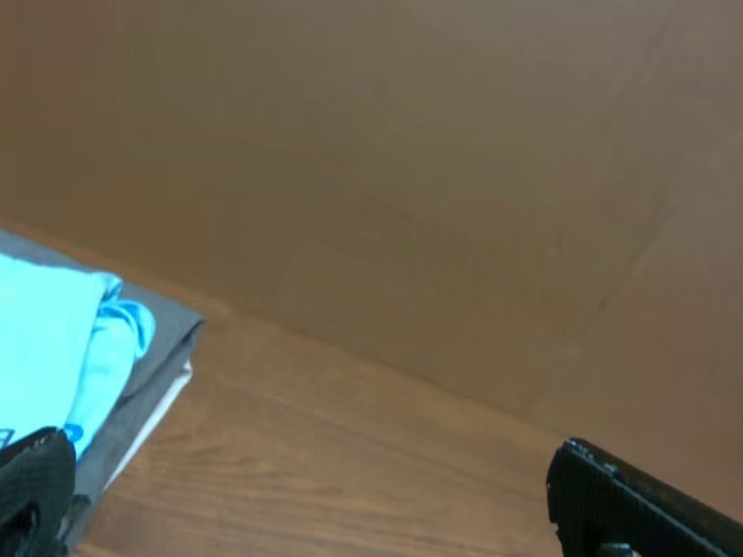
State the distance between the gripper fingertips and the grey garment at [157, 369]. Roughly is fine. Answer: About 31 centimetres
